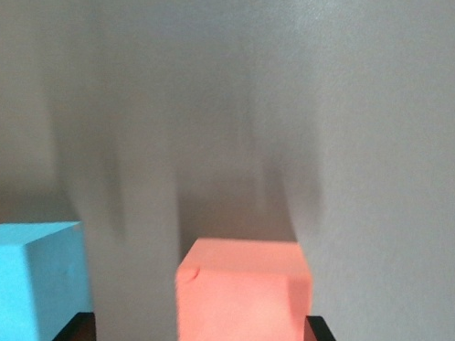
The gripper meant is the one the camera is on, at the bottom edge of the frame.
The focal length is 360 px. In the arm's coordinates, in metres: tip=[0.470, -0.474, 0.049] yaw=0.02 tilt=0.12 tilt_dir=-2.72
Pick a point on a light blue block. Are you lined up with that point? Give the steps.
Light blue block: pixel (7, 284)
Going straight down, the gripper lands at: (200, 333)
Offset right in the image ≈ -0.098 m
Offset up in the image ≈ 0.020 m
Image right, in the arm's axes = (cos(yaw), sin(yaw)) = (cos(0.02), sin(0.02)) = (1.000, 0.020)
Image up, in the arm's axes = (-sin(yaw), cos(yaw)) = (-0.020, 1.000)
Move = offset right · image right + offset up · image up = -0.098 · (1.000, 0.020) + 0.020 · (-0.020, 1.000) = (-0.098, 0.018) m
Goal = tip + move = (0.470, -0.474) + (-0.098, 0.018) = (0.372, -0.456) m
Distance to move = √((-0.098)² + 0.018²) = 0.100 m
Lined up (within 0.02 m)? 0.100 ≥ 0.02, so no
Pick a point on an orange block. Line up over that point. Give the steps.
Orange block: pixel (243, 291)
Going straight down, the gripper lands at: (200, 333)
Offset right in the image ≈ 0.019 m
Offset up in the image ≈ 0.022 m
Image right, in the arm's axes = (cos(yaw), sin(yaw)) = (cos(0.02), sin(0.02)) = (1.000, 0.020)
Image up, in the arm's axes = (-sin(yaw), cos(yaw)) = (-0.020, 1.000)
Move = offset right · image right + offset up · image up = 0.019 · (1.000, 0.020) + 0.022 · (-0.020, 1.000) = (0.019, 0.022) m
Goal = tip + move = (0.470, -0.474) + (0.019, 0.022) = (0.489, -0.452) m
Distance to move = √(0.019² + 0.022²) = 0.029 m
Lined up already (within 0.02 m)? 0.029 ≥ 0.02, so no
